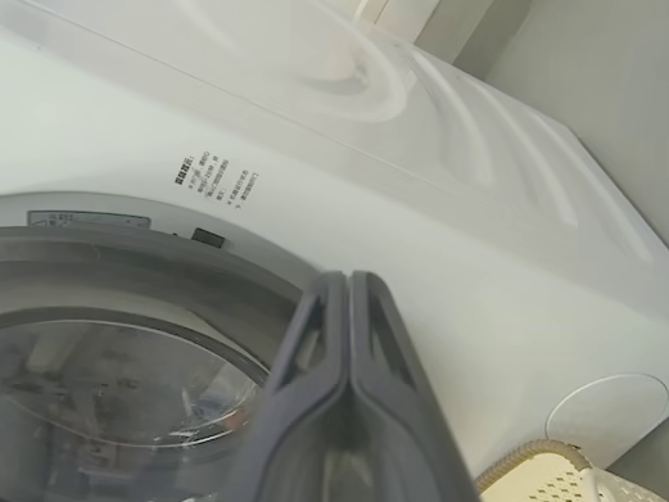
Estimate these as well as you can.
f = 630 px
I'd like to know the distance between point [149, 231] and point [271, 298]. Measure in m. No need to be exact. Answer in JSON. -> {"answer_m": 0.09}
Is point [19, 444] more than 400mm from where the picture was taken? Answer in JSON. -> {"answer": true}
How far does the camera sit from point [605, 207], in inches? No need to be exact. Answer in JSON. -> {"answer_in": 25}
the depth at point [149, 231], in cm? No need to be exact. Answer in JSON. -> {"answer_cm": 38}
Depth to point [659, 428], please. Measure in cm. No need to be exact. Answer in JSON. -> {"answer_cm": 59}
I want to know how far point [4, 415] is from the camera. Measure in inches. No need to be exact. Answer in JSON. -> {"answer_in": 23}
